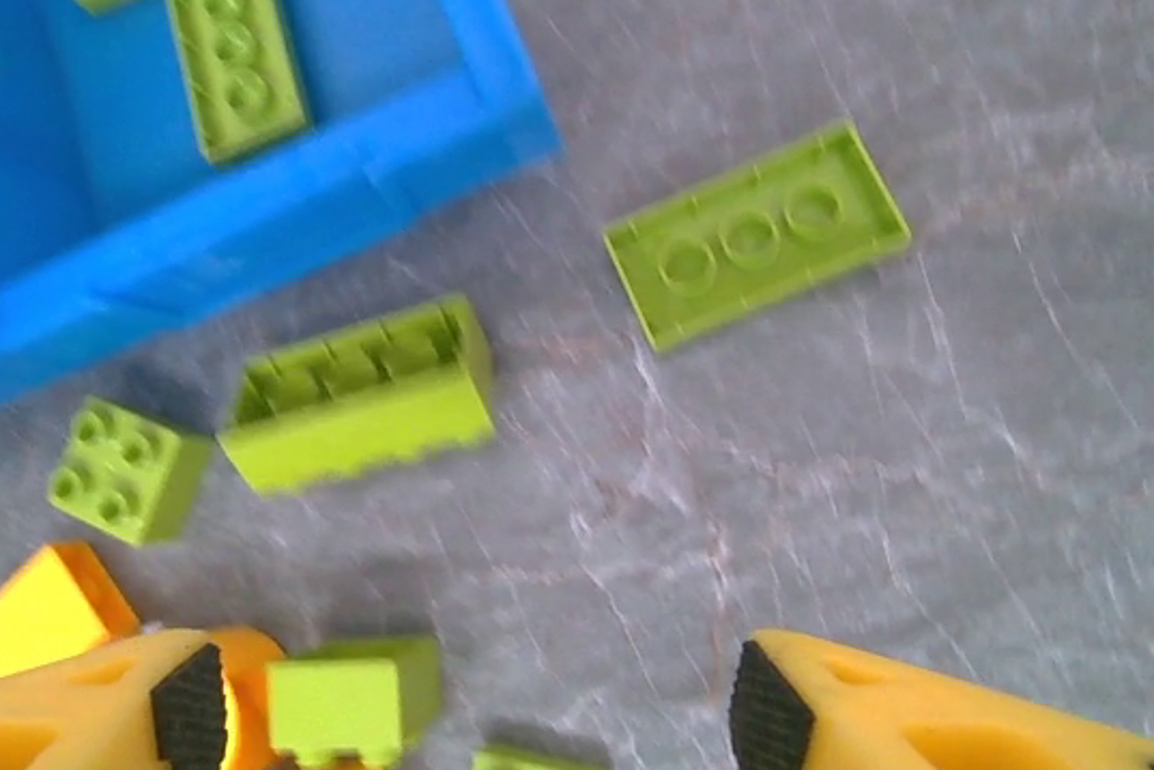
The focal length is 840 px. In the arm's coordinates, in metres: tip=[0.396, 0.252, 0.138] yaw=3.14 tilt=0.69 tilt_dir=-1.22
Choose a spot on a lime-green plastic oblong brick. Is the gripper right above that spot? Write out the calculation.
Lime-green plastic oblong brick: pixel (130, 476)
Going straight down, the gripper lands at: (612, 583)
Gap right in the picture ~ -0.125 m
Gap up in the picture ~ 0.027 m
Picture right, in the arm's axes = (cos(yaw), sin(yaw)) = (cos(3.14), sin(3.14)) = (-1.000, 0.002)
Picture up, in the arm's axes = (-sin(yaw), cos(yaw)) = (-0.002, -1.000)
Move = gap right * picture right + gap up * picture up = -0.125 * (-1.000, 0.002) + 0.027 * (-0.002, -1.000) = (0.125, -0.027) m
Target = tip + move = (0.396, 0.252) + (0.125, -0.027) = (0.521, 0.225) m
Distance to move = sqrt(0.125**2 + (-0.027)**2) = 0.128 m
Lined up (within 0.02 m)? 0.128 >= 0.02, so no
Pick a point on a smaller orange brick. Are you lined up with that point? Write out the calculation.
Smaller orange brick: pixel (59, 607)
Going straight down, the gripper lands at: (612, 583)
Gap right in the picture ~ -0.148 m
Gap up in the picture ~ -0.007 m
Picture right, in the arm's axes = (cos(yaw), sin(yaw)) = (cos(3.14), sin(3.14)) = (-1.000, 0.002)
Picture up, in the arm's axes = (-sin(yaw), cos(yaw)) = (-0.002, -1.000)
Move = gap right * picture right + gap up * picture up = -0.148 * (-1.000, 0.002) + (-0.007) * (-0.002, -1.000) = (0.148, 0.007) m
Target = tip + move = (0.396, 0.252) + (0.148, 0.007) = (0.544, 0.259) m
Distance to move = sqrt(0.148**2 + 0.007**2) = 0.148 m
Lined up (within 0.02 m)? 0.148 >= 0.02, so no
